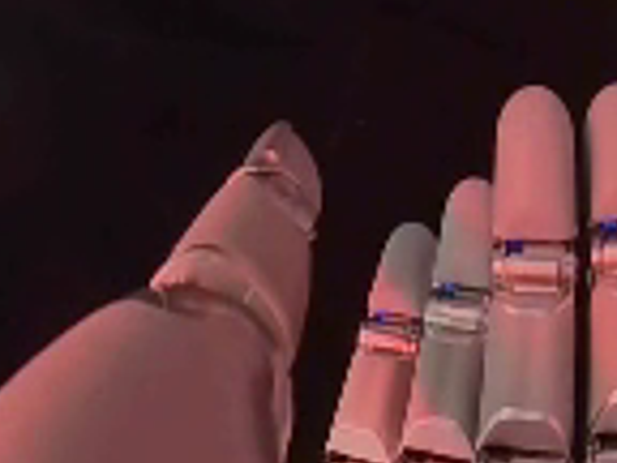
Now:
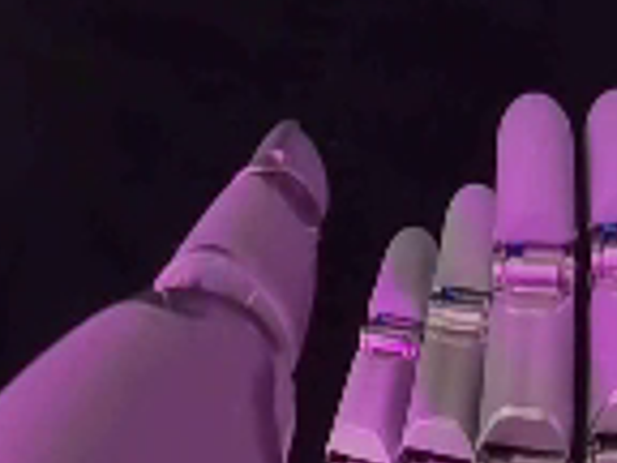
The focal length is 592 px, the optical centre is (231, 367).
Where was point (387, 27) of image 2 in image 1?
[414, 12]
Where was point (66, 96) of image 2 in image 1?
[94, 78]
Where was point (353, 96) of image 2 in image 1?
[380, 79]
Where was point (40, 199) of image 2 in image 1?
[70, 180]
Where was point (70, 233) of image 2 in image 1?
[100, 214]
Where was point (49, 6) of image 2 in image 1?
out of view
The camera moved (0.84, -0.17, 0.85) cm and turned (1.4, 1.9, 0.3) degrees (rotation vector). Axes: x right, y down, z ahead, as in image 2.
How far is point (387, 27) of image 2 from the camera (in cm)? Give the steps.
Match in image 1: (414, 12)
Lens distortion: too large to triangulate
Depth ≈ 59.0 cm
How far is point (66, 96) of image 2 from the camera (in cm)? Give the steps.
Match in image 1: (94, 78)
Lens distortion: too large to triangulate
Depth ≈ 65.7 cm
